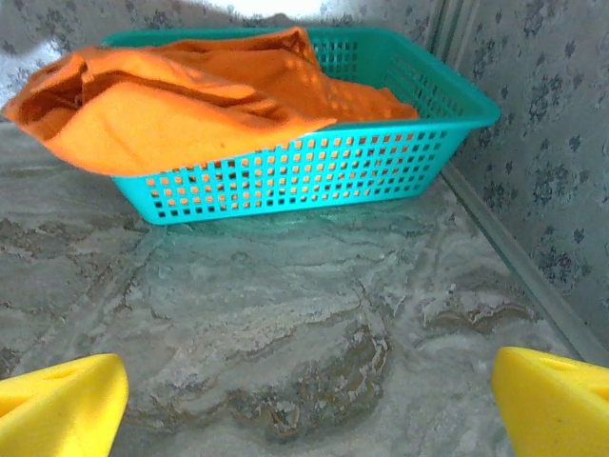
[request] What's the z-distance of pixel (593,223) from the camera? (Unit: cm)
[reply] 32.7 cm
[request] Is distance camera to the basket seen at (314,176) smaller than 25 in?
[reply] yes
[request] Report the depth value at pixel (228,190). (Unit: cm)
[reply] 31.5 cm
